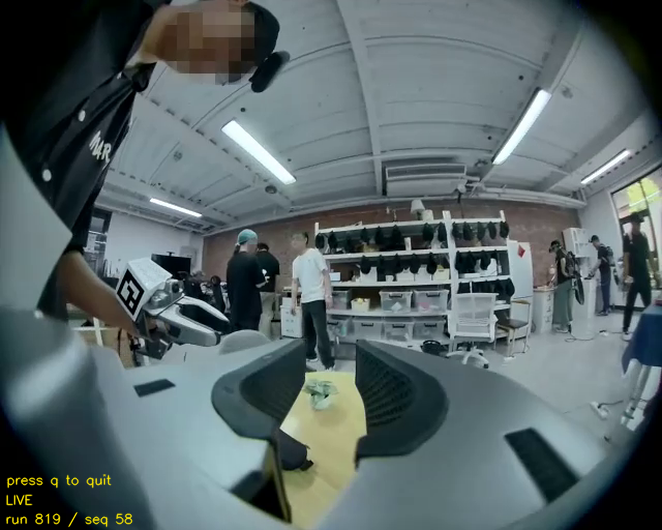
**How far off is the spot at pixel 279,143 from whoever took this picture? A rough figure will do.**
1.8 m

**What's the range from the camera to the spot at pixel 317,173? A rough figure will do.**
2.6 m

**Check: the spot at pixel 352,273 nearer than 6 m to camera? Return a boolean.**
True

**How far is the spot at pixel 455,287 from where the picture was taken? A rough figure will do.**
1.8 m

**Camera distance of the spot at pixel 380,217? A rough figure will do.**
2.9 m

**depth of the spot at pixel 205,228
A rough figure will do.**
4.4 m

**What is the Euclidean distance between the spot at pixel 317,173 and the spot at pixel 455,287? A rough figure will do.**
2.9 m

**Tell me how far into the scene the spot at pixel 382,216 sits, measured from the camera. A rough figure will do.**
2.9 m

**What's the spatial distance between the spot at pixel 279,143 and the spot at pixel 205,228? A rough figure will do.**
4.4 m

